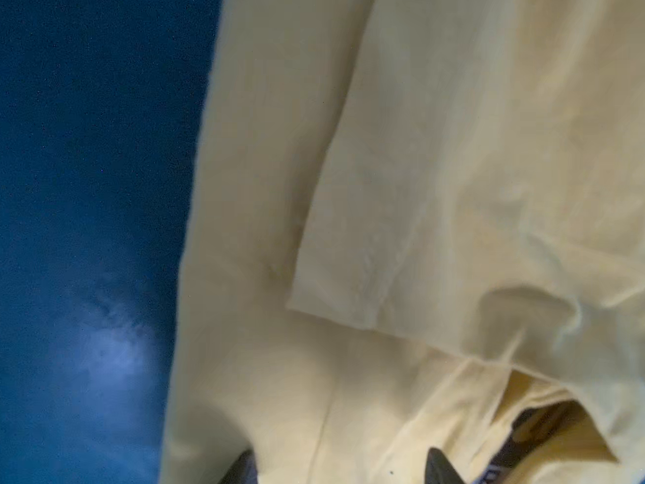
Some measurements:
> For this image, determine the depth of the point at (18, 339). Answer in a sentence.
The scene depth at the point at (18, 339) is 0.075m.
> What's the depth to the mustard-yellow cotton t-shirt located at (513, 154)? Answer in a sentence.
The mustard-yellow cotton t-shirt located at (513, 154) has a depth from the camera of 0.084m.
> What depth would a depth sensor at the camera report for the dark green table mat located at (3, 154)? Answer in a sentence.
The scene depth at the dark green table mat located at (3, 154) is 0.063m.
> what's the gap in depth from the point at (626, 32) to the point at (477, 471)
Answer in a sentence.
From the viewpoint, the point at (477, 471) is farther than the point at (626, 32) by approximately 0.041m.
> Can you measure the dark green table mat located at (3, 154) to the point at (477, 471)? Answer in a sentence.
Going straight from the dark green table mat located at (3, 154) to the point at (477, 471) covers 0.159m.
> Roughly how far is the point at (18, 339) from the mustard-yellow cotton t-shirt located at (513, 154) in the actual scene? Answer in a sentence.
distance from the point at (18, 339) to the mustard-yellow cotton t-shirt located at (513, 154) is roughly 0.123m
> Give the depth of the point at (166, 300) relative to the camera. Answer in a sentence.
In this image, the depth of the point at (166, 300) is roughly 0.080m.
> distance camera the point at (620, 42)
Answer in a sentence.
From the viewpoint of this photo, the point at (620, 42) is 0.078m away.
